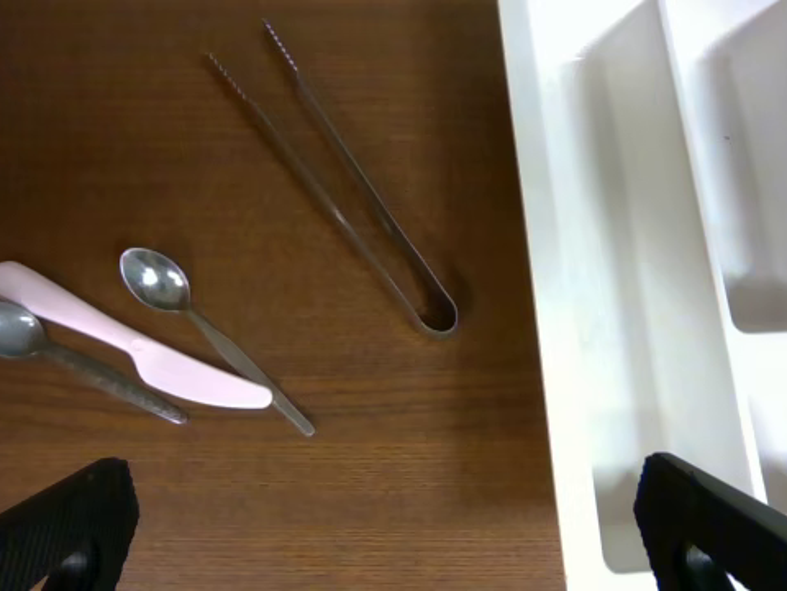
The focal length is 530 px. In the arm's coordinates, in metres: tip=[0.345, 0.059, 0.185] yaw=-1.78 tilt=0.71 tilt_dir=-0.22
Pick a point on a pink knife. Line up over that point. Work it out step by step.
Pink knife: at (110, 335)
Going straight down, the gripper lands at: (383, 451)
Error right in the picture ≈ -0.150 m
Error up in the picture ≈ 0.059 m
Picture right, in the arm's axes = (cos(yaw), sin(yaw)) = (cos(-1.78), sin(-1.78)) = (-0.208, -0.978)
Picture up, in the arm's axes = (-sin(yaw), cos(yaw)) = (0.978, -0.208)
Move = error right × picture right + error up × picture up = -0.150 × (-0.208, -0.978) + 0.059 × (0.978, -0.208) = (0.089, 0.134) m
Goal = tip + move = (0.345, 0.059) + (0.089, 0.134) = (0.434, 0.193) m
Distance to move = √(0.089² + 0.134²) = 0.161 m
Lined up already (within 0.02 m)? 0.161 ≥ 0.02, so no
